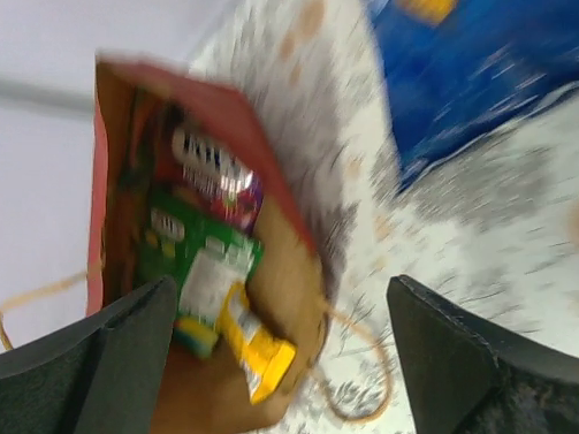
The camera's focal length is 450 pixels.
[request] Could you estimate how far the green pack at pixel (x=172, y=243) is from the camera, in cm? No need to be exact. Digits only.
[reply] 48
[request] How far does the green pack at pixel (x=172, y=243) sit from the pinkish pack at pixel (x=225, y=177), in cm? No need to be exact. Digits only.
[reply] 9
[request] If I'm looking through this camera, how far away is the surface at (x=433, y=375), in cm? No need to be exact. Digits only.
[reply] 10
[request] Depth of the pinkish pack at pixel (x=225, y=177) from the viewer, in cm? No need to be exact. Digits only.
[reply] 46
